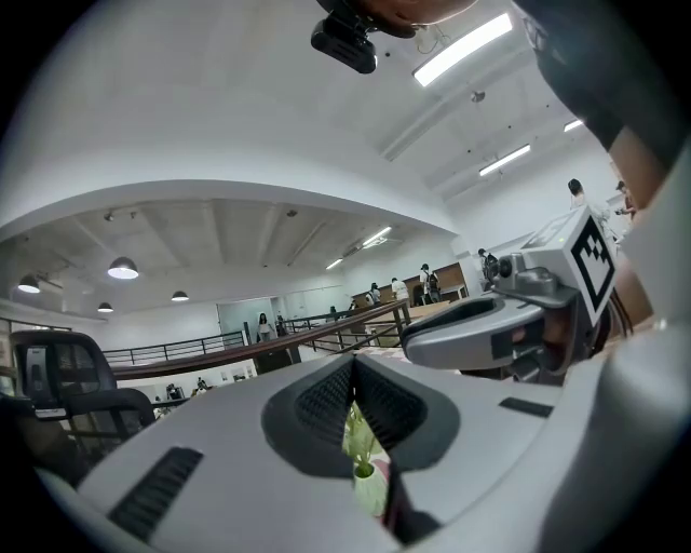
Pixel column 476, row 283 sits 4.31 meters from the camera.
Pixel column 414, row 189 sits 3.10 meters from the camera.
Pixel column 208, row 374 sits 4.25 meters from the camera.
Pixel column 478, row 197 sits 3.81 meters from the camera.
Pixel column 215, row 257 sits 3.88 meters from the camera.
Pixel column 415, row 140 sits 2.12 meters from the camera.
